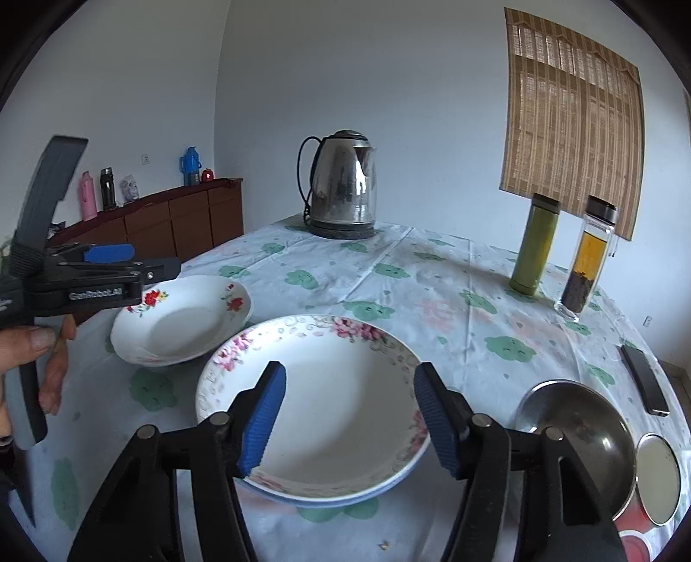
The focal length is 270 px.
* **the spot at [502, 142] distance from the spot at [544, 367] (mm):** 1671
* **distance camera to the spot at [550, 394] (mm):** 149
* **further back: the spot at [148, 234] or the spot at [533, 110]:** spot at [148, 234]
